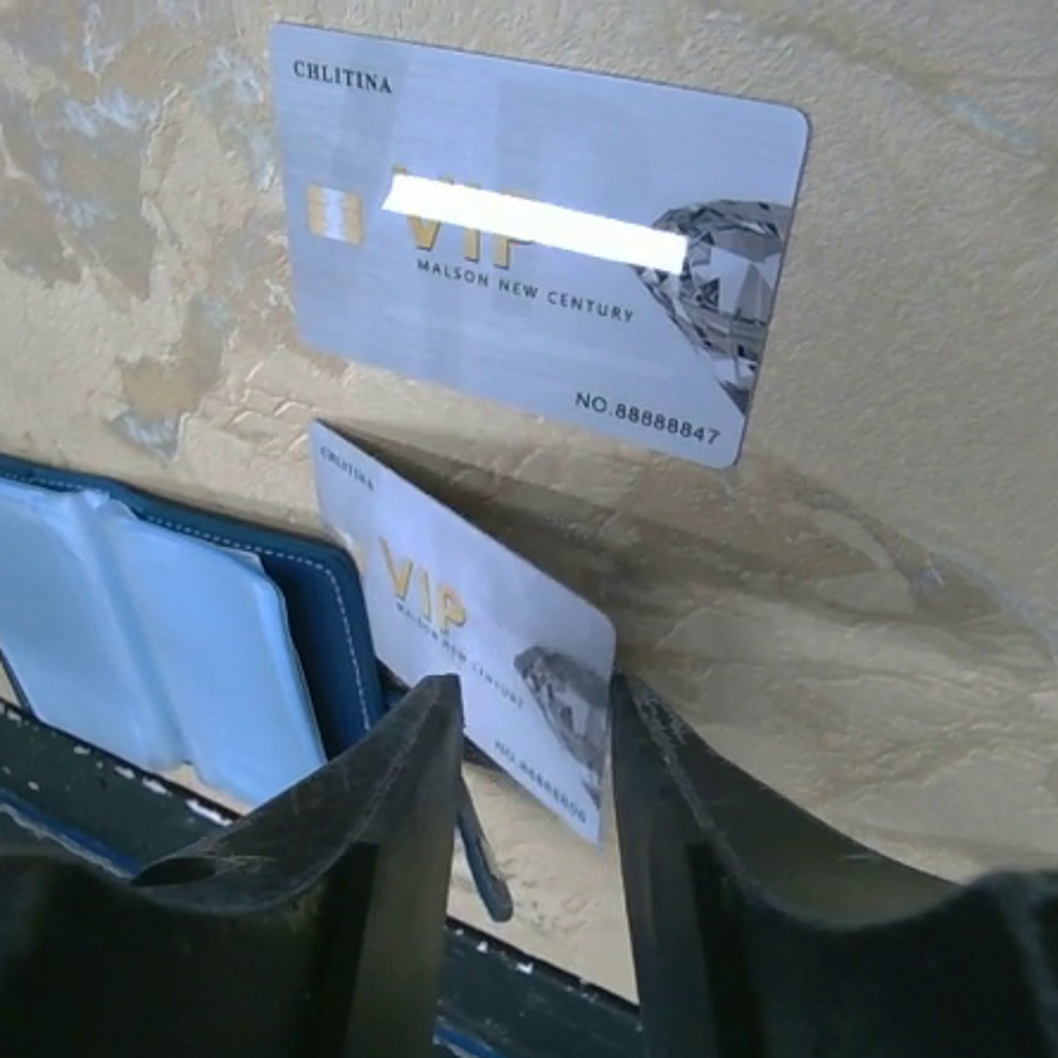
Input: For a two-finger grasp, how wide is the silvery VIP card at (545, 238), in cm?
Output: 5.2 cm
